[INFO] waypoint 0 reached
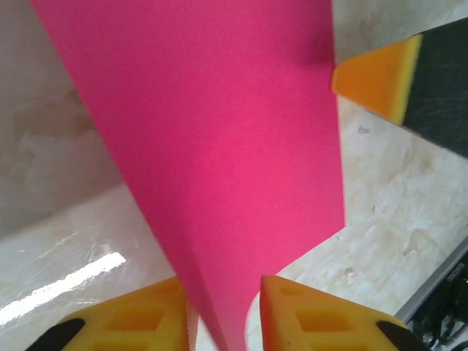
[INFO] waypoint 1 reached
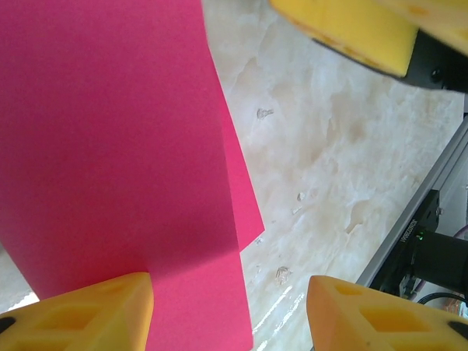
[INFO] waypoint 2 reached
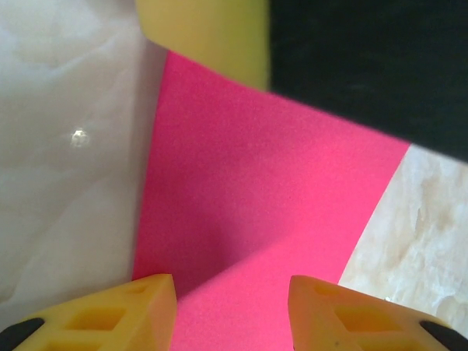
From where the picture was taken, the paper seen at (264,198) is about 4.4 in away.
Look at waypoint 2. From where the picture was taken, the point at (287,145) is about 4.4 in away.
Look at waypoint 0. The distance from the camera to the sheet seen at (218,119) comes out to 5.6 in.
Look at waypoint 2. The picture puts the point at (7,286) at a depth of 2.7 in.
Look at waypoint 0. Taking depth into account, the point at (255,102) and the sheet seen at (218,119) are 0.9 in apart.
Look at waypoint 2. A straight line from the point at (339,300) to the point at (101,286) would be 2.4 in long.
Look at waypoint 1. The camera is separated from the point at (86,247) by 3.0 in.
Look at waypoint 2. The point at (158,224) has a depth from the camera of 3.5 in.
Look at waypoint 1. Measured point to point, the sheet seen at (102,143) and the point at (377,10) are 3.6 in apart.
